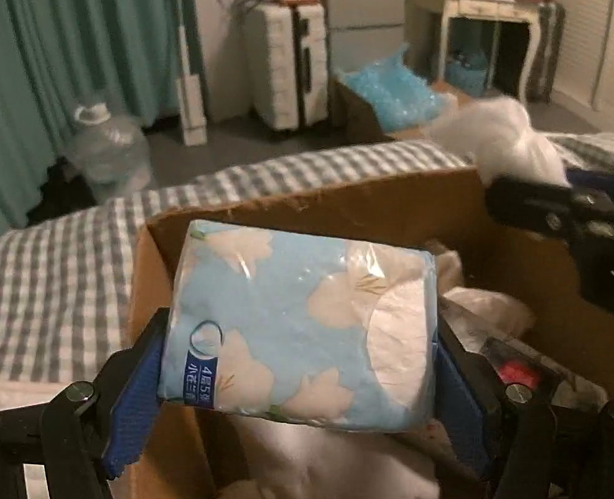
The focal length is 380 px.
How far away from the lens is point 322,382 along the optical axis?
0.279 ft

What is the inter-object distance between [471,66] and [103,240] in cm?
194.4

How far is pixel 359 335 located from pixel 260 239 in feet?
0.111

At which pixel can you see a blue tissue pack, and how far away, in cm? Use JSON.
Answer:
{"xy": [300, 327], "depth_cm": 8.8}

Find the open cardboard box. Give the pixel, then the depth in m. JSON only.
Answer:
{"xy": [573, 333], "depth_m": 0.166}

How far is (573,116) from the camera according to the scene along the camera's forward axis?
5.984ft

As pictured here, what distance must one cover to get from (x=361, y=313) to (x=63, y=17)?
6.153 feet

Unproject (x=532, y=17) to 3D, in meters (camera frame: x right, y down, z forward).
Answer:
(1.212, -1.181, 1.486)

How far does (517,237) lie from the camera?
8.03 inches

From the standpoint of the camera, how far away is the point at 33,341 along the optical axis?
8.43 inches

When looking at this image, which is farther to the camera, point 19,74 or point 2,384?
point 19,74

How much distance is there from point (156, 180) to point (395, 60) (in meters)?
1.069

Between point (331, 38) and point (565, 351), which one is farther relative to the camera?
point (331, 38)

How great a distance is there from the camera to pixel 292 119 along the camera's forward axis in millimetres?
1571

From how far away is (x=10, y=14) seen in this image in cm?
104.9

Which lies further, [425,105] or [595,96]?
[595,96]

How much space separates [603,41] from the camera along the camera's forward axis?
1.444 meters

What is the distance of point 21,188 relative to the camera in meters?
1.172

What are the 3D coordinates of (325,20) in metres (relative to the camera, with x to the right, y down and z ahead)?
(0.081, -0.907, 1.329)
